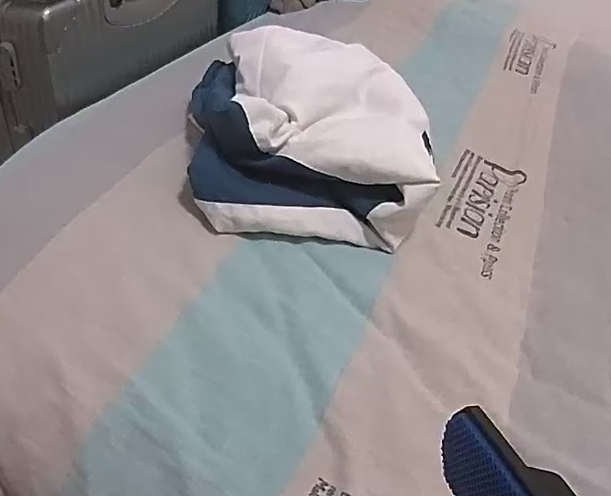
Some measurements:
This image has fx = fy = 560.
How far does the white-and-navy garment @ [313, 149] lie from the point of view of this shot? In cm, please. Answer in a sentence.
The white-and-navy garment @ [313, 149] has a depth from the camera of 53.8 cm.
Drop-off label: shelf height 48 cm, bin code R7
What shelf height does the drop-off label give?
The label gives a shelf height of 48 cm.
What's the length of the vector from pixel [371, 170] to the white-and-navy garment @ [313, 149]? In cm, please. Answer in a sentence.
The 3D distance between pixel [371, 170] and the white-and-navy garment @ [313, 149] comes to 5.9 cm.
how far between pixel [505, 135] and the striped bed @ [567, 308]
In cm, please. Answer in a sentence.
Going straight from pixel [505, 135] to the striped bed @ [567, 308] covers 35.7 cm.
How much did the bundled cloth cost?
I can't tell its price from a photo.
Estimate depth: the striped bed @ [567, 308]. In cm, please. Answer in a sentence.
The camera sees the striped bed @ [567, 308] at a depth of 53.4 cm.
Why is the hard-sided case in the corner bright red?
It isn't red; it's grey.
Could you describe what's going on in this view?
A bundled white and navy cloth item rests on a bed-like surface covered in wide pale stripes with printed lettering. A grey hard-sided case stands behind it at the upper left. A blue textured gripper tip pokes in at the lower right.
